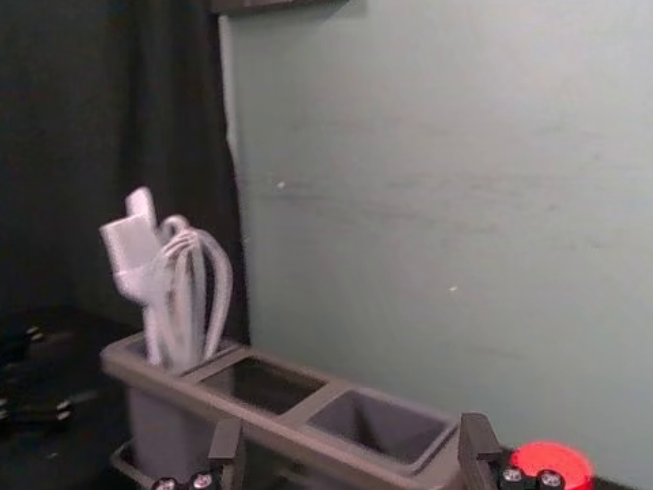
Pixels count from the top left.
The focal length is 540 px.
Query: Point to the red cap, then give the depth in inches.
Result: (550,456), 9 in
